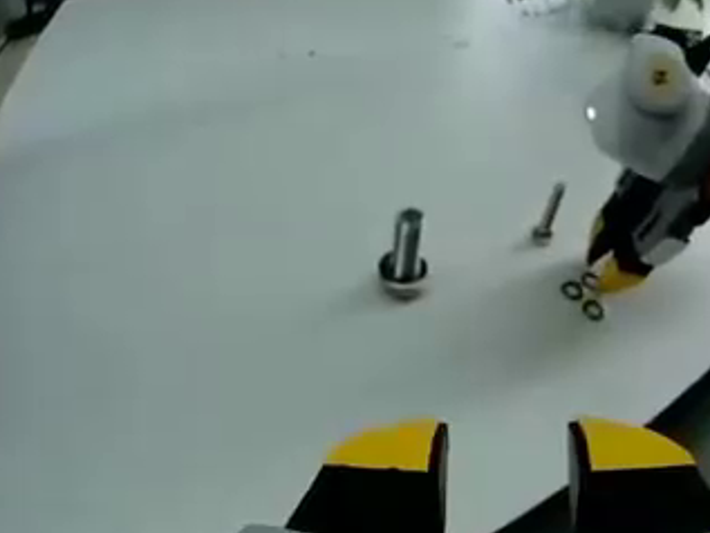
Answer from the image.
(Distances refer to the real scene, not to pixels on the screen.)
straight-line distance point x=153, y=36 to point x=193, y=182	41.4cm
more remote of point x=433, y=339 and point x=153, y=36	point x=153, y=36
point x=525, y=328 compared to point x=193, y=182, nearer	point x=525, y=328
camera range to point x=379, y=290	34.8cm
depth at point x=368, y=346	31.7cm
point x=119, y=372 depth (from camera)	29.6cm
